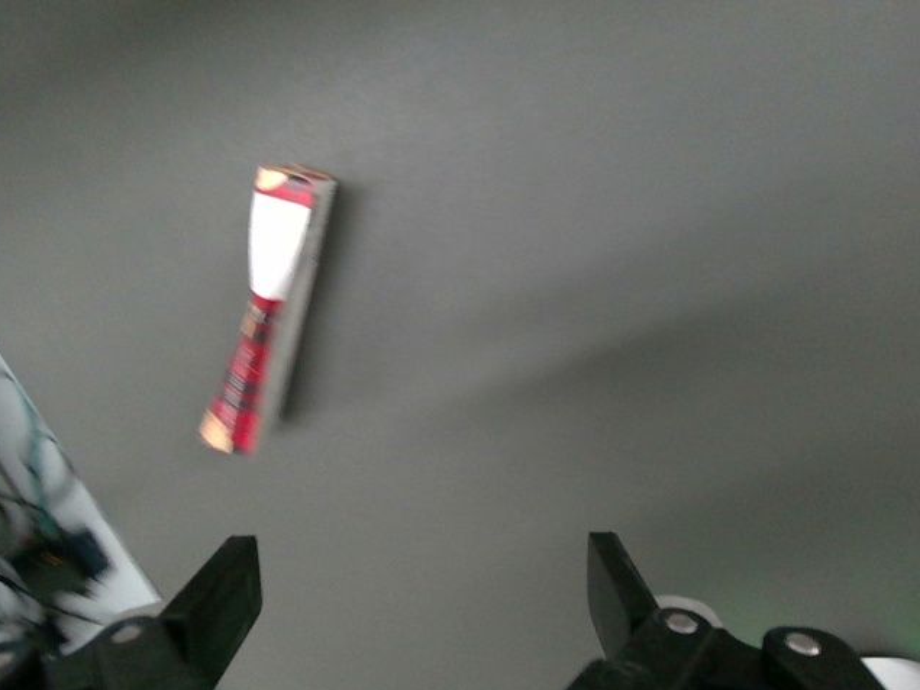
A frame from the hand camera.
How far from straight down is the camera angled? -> roughly 16 deg
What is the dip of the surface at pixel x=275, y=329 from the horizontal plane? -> roughly 71 deg
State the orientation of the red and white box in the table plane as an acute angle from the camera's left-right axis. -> roughly 70 deg
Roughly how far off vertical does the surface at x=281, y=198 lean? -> roughly 89 deg
